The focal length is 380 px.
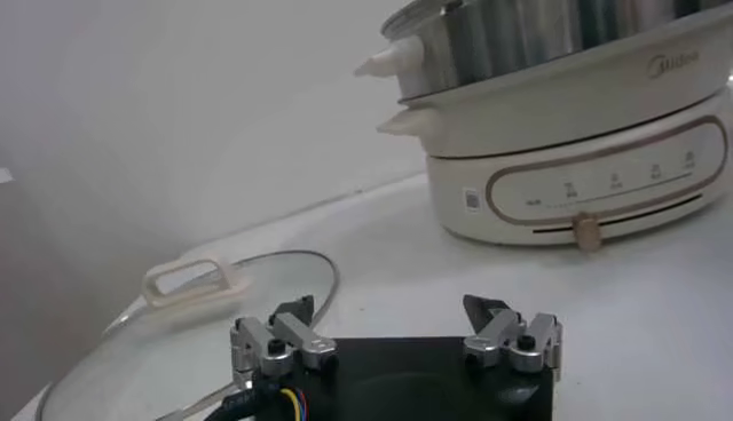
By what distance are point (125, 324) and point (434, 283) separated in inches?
15.17

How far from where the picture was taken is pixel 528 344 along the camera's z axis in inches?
5.94

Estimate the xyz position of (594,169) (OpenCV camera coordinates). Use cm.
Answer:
(15.8, -3.1, 26.3)

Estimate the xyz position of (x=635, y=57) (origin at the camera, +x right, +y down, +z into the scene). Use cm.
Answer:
(17.0, -10.0, 23.9)

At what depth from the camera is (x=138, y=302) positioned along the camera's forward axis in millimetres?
516

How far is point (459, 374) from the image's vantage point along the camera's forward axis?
0.143 m

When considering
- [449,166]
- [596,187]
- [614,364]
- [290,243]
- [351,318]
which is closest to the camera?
[614,364]

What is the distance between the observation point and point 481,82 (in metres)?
0.274

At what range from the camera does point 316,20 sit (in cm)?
63.1

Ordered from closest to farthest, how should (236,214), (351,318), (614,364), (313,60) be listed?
(614,364) < (351,318) < (313,60) < (236,214)

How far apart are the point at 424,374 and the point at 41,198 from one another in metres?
0.797

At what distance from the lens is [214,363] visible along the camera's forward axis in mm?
311

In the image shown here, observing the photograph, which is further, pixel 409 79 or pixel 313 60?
pixel 313 60

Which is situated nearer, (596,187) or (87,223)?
(596,187)

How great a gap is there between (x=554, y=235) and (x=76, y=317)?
86.4cm

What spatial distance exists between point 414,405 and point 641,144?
9.40 inches

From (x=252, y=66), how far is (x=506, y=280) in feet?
1.823

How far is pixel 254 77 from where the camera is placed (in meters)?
0.646

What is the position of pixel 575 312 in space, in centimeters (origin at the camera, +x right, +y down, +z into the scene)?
(13.1, 6.3, 23.8)

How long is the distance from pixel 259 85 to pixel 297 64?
7.5 cm

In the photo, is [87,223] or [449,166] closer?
[449,166]

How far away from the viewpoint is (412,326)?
27.8 cm

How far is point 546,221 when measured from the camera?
0.289 meters
